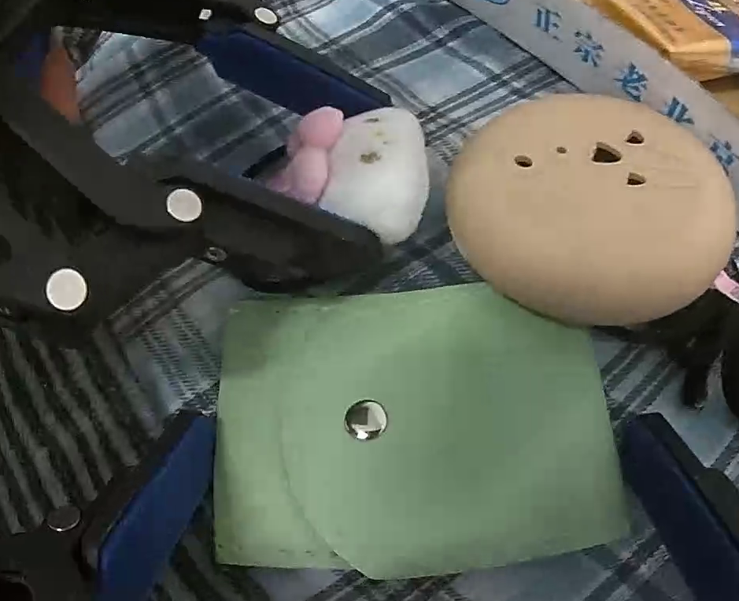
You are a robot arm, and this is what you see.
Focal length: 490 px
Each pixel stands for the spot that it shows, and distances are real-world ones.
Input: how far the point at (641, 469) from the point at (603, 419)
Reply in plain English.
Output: The segment joining the point at (641, 469) and the point at (603, 419) has a length of 1.6 cm.
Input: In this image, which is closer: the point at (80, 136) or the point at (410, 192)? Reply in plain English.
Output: The nearer to the camera, of the point at (80, 136) and the point at (410, 192), is the point at (80, 136).
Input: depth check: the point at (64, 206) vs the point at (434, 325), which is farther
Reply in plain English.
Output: When the point at (64, 206) and the point at (434, 325) are compared by camera distance, the farther is the point at (434, 325).
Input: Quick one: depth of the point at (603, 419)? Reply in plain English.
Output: The point at (603, 419) appears at a camera distance of 9.8 cm.
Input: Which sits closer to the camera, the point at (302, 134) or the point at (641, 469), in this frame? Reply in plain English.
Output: Measured from the camera, the closer of the point at (302, 134) and the point at (641, 469) is the point at (641, 469).
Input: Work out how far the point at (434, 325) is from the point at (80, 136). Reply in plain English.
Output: Straight-line distance, the point at (434, 325) to the point at (80, 136): 8.7 cm.
